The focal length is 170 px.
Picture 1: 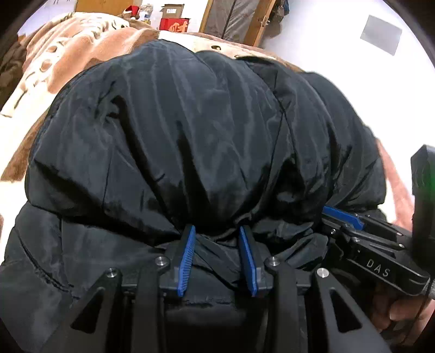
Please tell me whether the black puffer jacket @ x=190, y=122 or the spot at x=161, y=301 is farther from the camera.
the black puffer jacket @ x=190, y=122
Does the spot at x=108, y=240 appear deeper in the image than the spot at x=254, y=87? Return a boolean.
false
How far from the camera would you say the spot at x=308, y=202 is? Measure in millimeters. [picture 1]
around 107 mm
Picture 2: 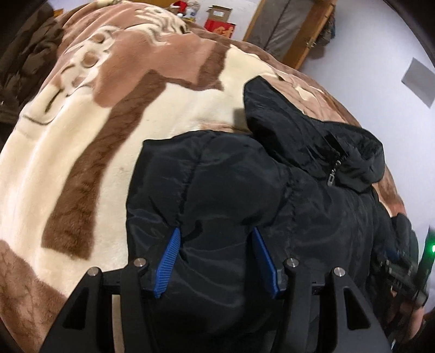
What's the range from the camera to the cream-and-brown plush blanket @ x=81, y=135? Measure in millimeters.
around 174 mm
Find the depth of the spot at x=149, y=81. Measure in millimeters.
around 273 mm
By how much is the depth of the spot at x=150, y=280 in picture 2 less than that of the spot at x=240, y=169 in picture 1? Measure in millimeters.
36 mm
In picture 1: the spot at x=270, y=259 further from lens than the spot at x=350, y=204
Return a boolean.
false
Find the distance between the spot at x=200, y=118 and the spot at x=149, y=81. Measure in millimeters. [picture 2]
around 156 mm
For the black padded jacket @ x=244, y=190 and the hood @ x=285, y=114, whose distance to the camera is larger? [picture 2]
the hood
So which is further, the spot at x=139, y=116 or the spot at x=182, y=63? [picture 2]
the spot at x=182, y=63
